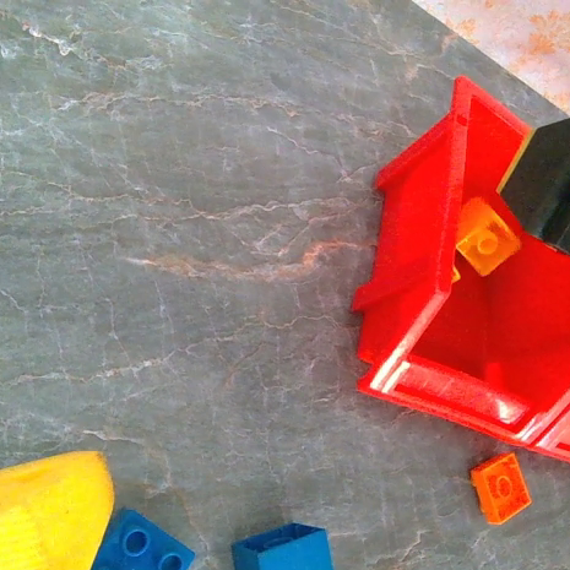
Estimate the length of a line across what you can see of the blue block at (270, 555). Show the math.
Actual size: about 4.2 cm
Opposite edges: (233, 555), (330, 555)
Size in the image = 330 - 233 = 97 px
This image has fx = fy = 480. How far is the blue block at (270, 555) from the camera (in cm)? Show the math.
Depth = focal length * actual size / size in the image = 480 * 4.2 / 97 = 20.8 cm
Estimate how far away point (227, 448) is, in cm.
22.3
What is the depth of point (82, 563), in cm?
9.0
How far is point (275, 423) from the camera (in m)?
0.239
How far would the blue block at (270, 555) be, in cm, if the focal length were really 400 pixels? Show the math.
Depth = focal length * actual size / size in the image = 400 * 4.2 / 97 = 17.3 cm
